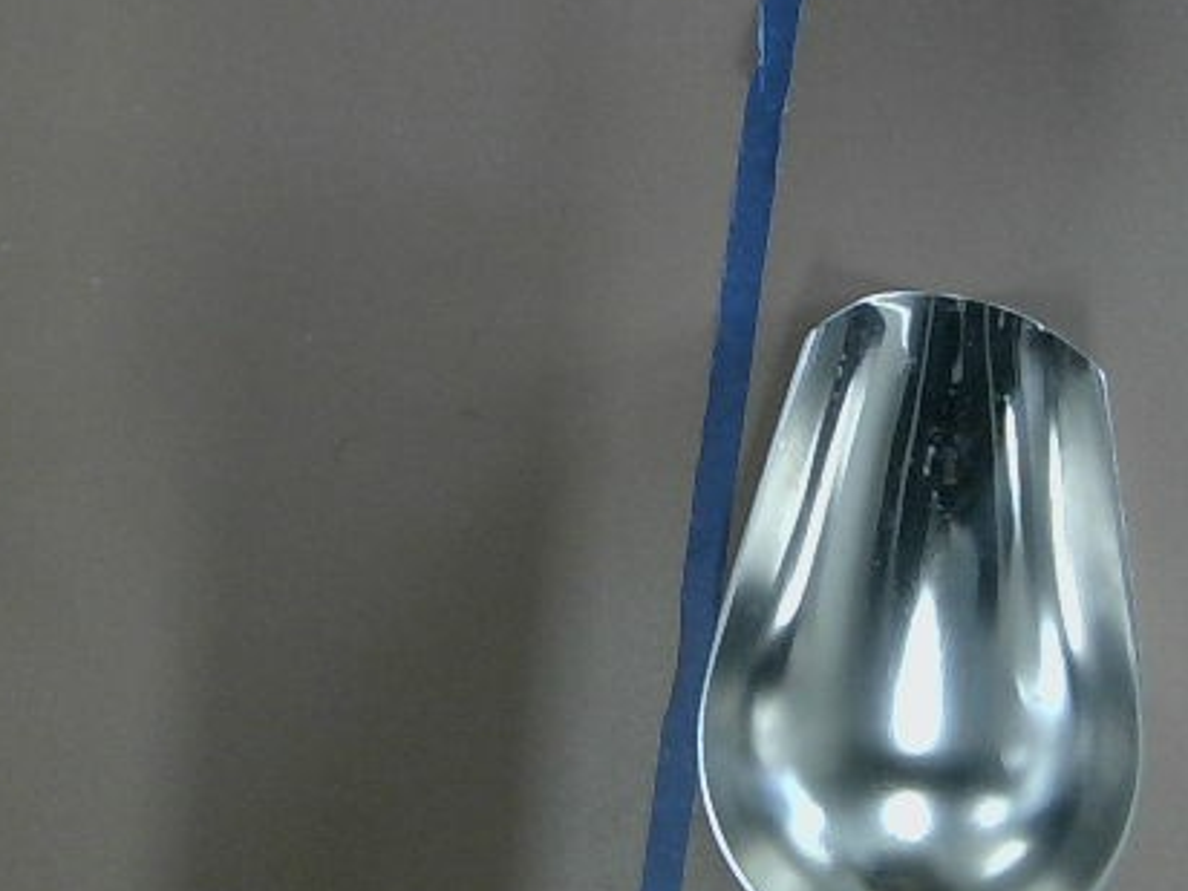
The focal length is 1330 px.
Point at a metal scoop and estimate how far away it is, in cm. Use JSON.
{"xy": [924, 655], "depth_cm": 31.1}
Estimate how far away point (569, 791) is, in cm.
33.1
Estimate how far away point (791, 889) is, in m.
0.312
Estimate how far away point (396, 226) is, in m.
0.330
